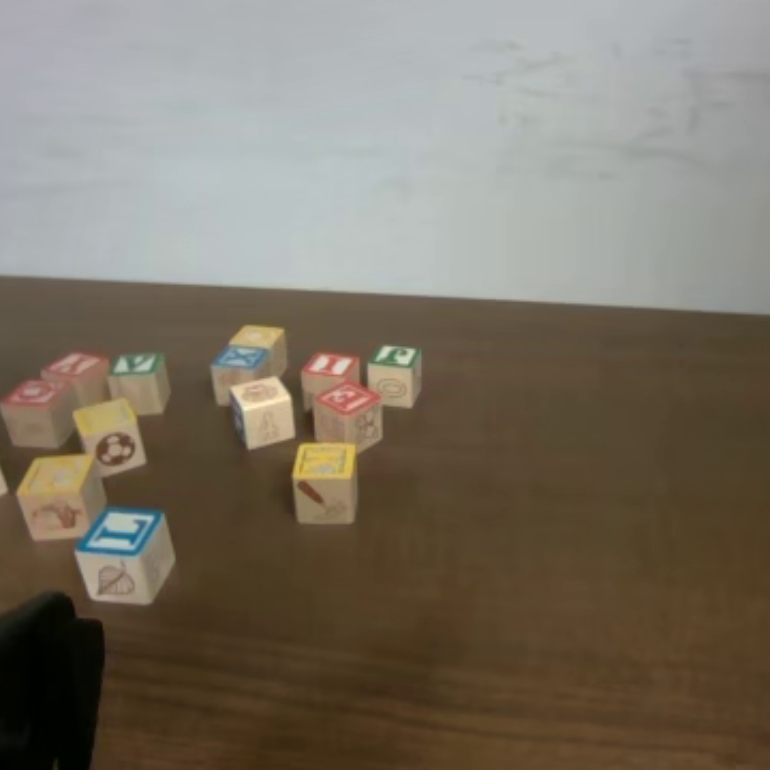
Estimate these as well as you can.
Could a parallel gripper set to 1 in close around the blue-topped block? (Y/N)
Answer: N
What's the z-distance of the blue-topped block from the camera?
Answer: Roughly 12.0 in
